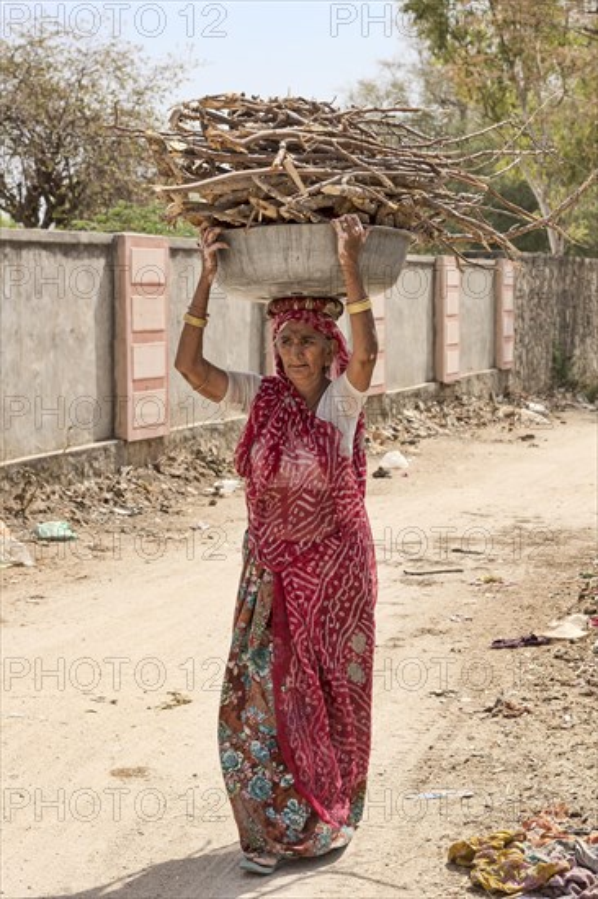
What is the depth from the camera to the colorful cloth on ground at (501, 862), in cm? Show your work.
Opposite edges: (447, 852), (569, 868)
Real size parallel to the image plane: about 35.1 cm
Apparent size = sqrt((569 - 447)^2 + (868 - 852)^2) = 123 px
Focal length: about 1490 px
Distance from the camera = focal length * real size / apparent size = 1490 * 35.1 / 123 = 425.2 cm
